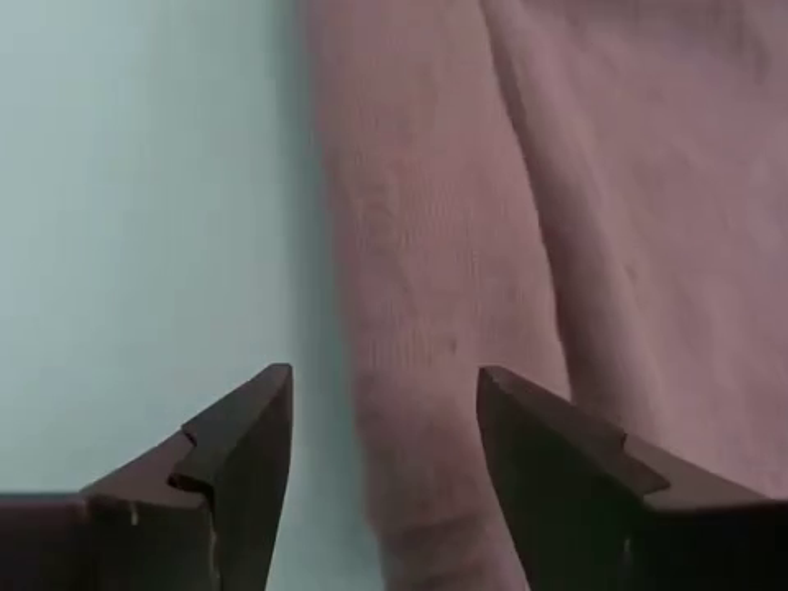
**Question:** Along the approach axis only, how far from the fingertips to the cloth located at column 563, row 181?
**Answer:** 7 cm from the fingertips.

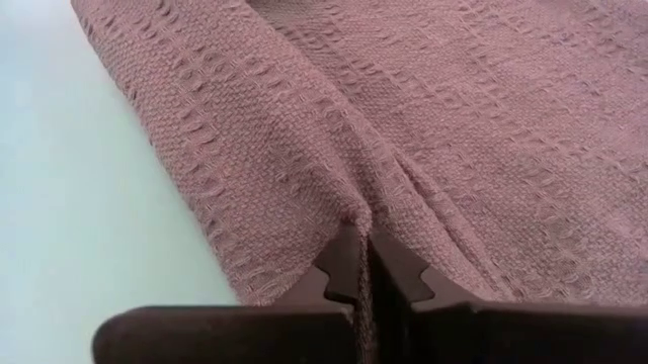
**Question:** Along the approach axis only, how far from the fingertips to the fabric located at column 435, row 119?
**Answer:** 5 cm from the fingertips.

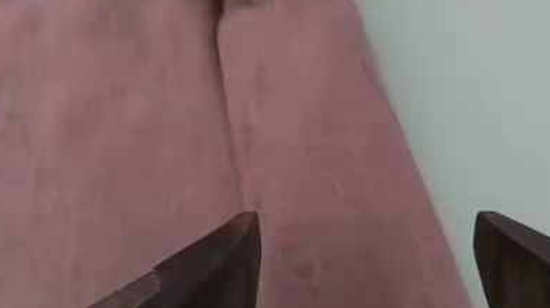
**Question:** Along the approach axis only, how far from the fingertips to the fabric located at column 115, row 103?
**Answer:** 12 cm from the fingertips.

